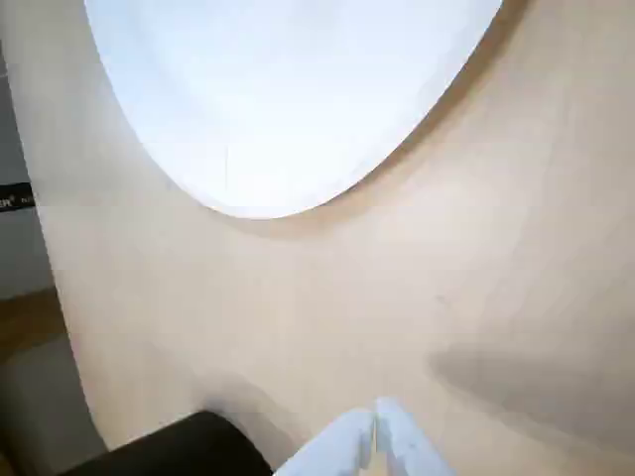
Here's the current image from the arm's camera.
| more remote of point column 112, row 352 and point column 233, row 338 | point column 112, row 352 |
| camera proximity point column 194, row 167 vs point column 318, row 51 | point column 318, row 51 |
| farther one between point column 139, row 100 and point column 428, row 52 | point column 139, row 100 |
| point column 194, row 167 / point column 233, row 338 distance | 7 cm |
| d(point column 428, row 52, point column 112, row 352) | 29 cm |
